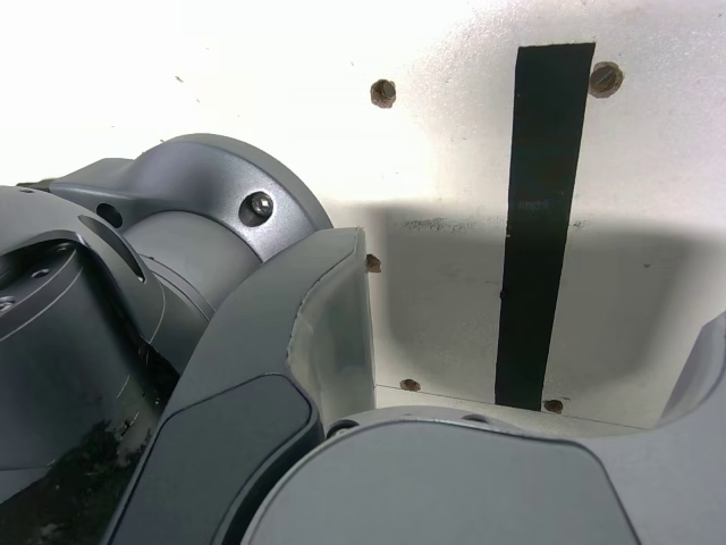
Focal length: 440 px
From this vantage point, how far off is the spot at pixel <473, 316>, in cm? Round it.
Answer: 18 centimetres.
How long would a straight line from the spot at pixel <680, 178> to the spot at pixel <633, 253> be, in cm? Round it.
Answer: 3 centimetres.
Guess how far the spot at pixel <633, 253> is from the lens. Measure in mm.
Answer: 147 millimetres.
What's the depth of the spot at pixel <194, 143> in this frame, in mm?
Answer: 164 millimetres.
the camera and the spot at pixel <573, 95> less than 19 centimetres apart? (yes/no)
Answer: Yes.
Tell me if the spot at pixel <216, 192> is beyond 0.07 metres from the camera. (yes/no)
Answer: Yes.
